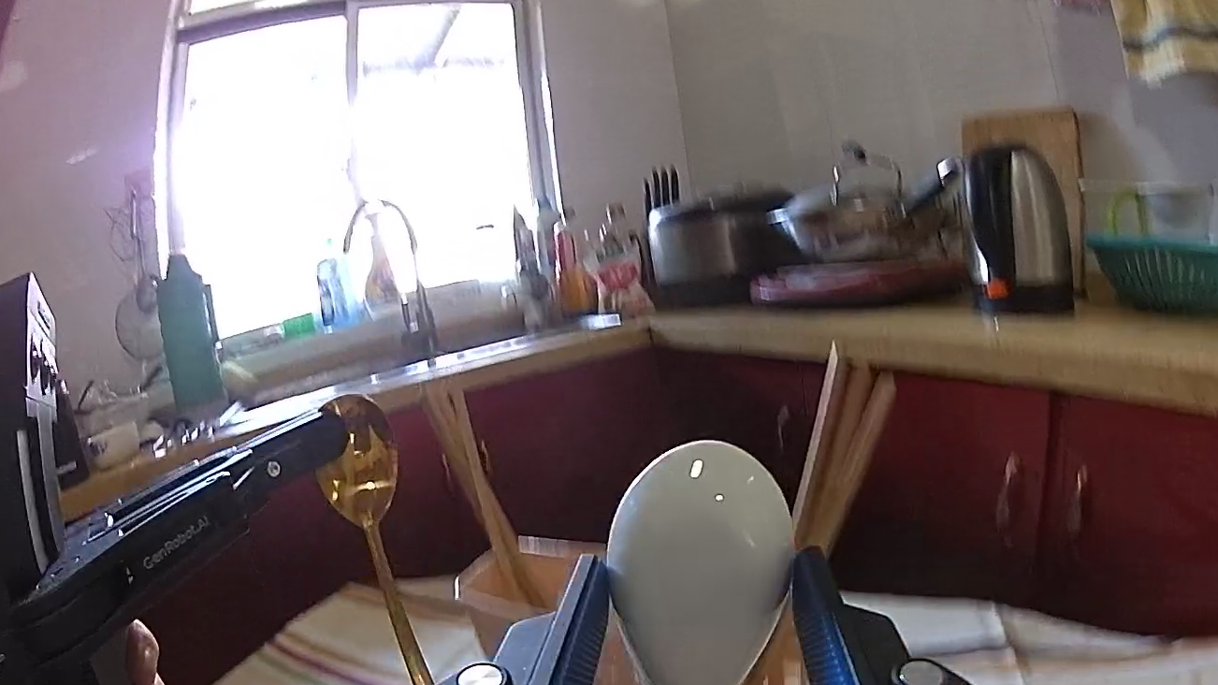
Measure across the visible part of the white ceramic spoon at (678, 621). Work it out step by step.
Real span ≈ 3.4 cm
Endpoints: (622, 628), (781, 609)
Span in pixels = √((781 - 622)² + (628 - 609)²) = 160 px
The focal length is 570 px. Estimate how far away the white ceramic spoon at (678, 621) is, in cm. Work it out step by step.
Distance from the camera = focal length · real span / span in pixels = 570 · 3.4 / 160 = 12.1 cm
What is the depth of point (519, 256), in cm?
137.5
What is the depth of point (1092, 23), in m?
0.665
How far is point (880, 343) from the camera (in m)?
0.646
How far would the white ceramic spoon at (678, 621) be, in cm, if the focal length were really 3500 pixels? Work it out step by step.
Distance from the camera = focal length · real span / span in pixels = 3500 · 3.4 / 160 = 74.4 cm
